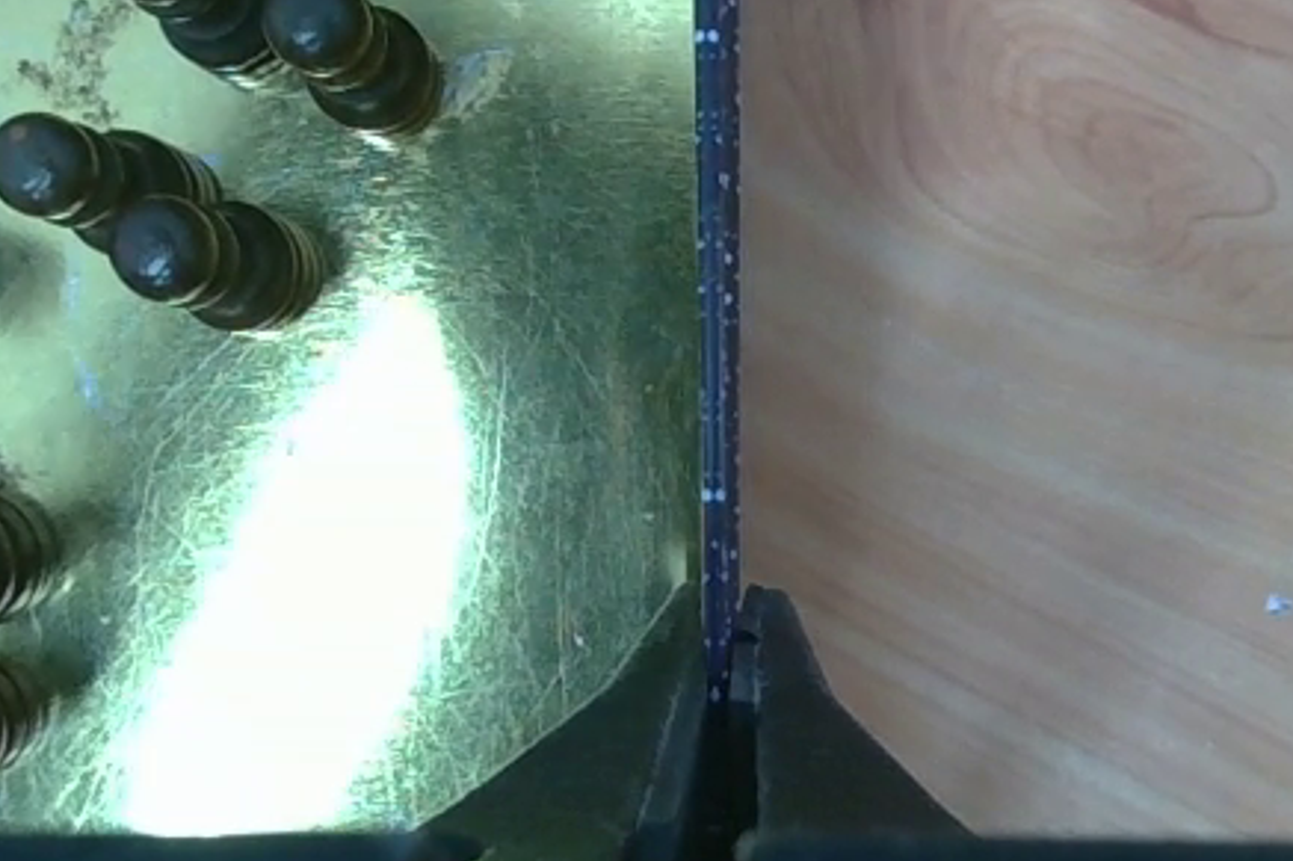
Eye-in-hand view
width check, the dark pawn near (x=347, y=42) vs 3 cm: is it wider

No

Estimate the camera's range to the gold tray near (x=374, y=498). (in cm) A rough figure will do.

Around 17 cm

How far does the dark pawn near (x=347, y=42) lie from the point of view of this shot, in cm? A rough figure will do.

Around 16 cm

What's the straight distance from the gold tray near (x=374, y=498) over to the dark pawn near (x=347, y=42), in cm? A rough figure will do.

Around 6 cm

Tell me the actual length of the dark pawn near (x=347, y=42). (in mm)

Around 25 mm

